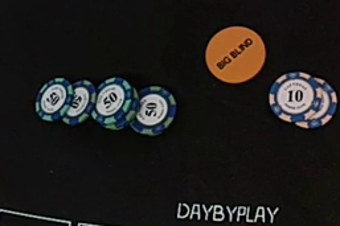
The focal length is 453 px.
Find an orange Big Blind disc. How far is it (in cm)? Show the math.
Position in the image: (237, 54)
Endpoints: (205, 55), (265, 55)
Span in the image = 265 - 205 = 60 px
True span: about 4.8 cm
Depth = focal length * true span / span in the image = 453 * 4.8 / 60 = 36.2 cm
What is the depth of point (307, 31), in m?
0.341
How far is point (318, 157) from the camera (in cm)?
29.3
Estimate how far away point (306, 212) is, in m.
0.279
